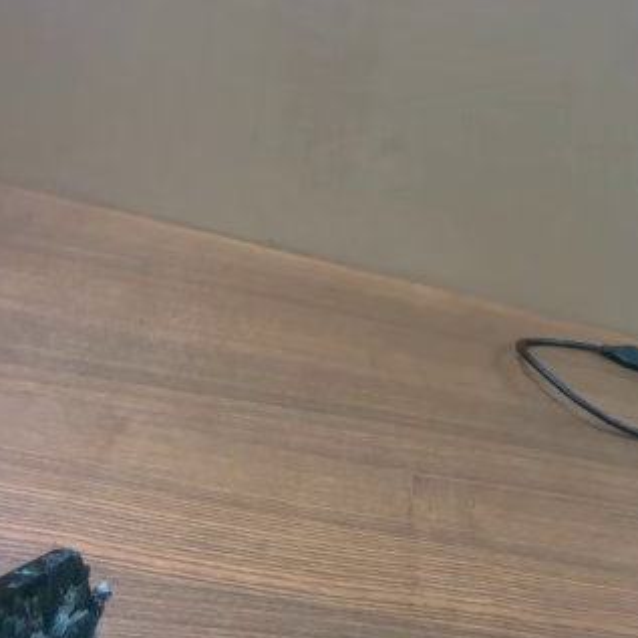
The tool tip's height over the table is 6.8in.
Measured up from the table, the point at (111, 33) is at 5.7in.
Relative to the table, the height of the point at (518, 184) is 4.5in.
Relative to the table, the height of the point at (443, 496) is 0.0in.
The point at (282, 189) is 2.1in above the table.
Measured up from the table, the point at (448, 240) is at 1.9in.
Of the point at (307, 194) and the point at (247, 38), the point at (307, 194) is lower.
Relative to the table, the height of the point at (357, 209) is 2.1in.
